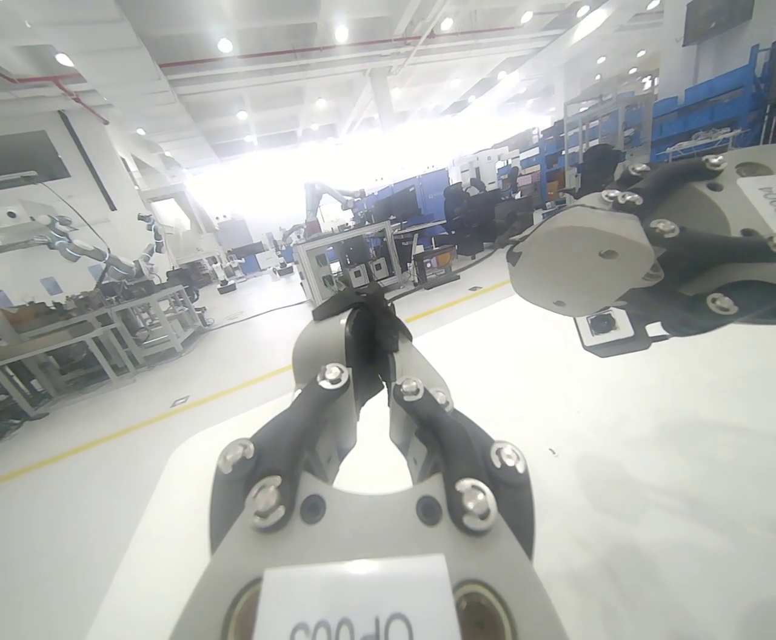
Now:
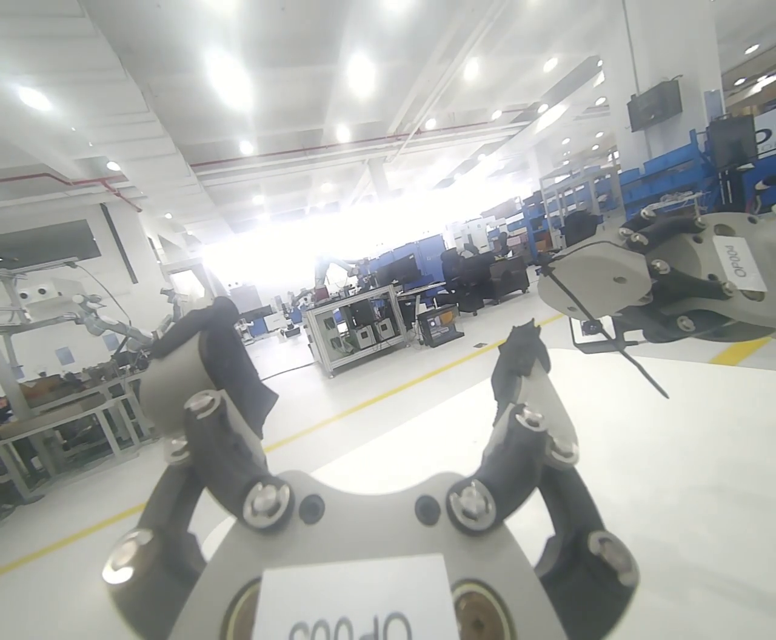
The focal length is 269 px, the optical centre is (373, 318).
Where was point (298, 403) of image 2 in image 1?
[290, 340]
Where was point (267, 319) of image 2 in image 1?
[258, 256]
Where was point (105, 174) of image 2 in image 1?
[56, 70]
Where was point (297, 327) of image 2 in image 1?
[290, 266]
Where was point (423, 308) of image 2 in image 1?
[420, 248]
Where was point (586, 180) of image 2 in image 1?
[616, 108]
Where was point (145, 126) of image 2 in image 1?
[93, 3]
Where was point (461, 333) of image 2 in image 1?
[456, 276]
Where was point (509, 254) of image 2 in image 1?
[517, 195]
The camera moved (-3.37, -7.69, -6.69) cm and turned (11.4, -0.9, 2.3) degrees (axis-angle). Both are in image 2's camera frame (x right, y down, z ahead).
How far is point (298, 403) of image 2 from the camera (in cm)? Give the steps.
In image 1: (290, 340)
Lens distortion: small
With the camera's turn undone = (290, 340) rotated by (-11.4, 0.9, -2.3) degrees = (294, 399)
Parallax in x = 294 - 298 = -4 px, too small to triangulate
Estimated depth ≈ 307.5 cm
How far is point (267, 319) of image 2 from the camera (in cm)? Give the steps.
In image 1: (258, 256)
Lens distortion: small
With the camera's turn undone = (258, 256) rotated by (-11.4, 0.9, -2.3) degrees = (264, 315)
Parallax in y = 315 - 319 = -4 px, too small to triangulate
Estimated depth ≈ 698.0 cm
